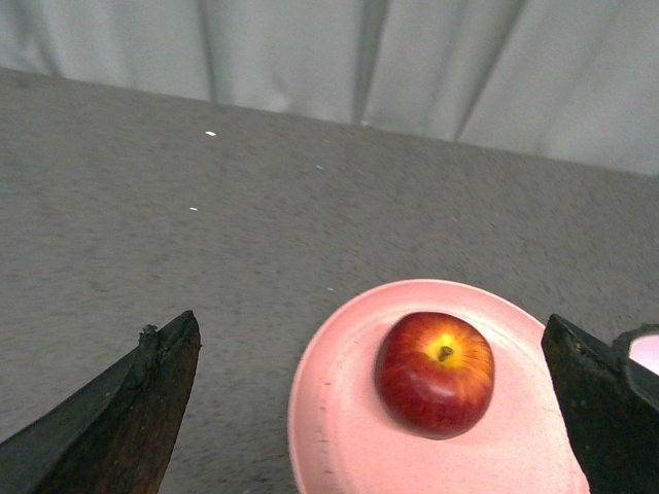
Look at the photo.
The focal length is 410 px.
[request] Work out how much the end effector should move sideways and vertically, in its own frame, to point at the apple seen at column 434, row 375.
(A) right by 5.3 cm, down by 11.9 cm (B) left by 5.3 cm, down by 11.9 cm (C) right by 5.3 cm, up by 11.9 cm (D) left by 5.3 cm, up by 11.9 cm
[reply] A
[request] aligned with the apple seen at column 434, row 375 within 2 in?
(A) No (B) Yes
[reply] A
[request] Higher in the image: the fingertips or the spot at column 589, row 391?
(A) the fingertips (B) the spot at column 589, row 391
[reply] A
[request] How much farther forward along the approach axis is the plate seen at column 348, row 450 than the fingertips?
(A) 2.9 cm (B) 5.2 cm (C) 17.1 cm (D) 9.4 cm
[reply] D
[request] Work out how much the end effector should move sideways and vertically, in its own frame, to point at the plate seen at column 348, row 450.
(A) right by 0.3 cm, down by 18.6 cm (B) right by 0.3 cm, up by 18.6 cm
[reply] A
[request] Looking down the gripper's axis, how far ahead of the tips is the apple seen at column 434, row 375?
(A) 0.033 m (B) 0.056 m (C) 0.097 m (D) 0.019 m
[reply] C
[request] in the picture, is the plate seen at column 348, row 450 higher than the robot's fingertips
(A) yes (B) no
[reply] B
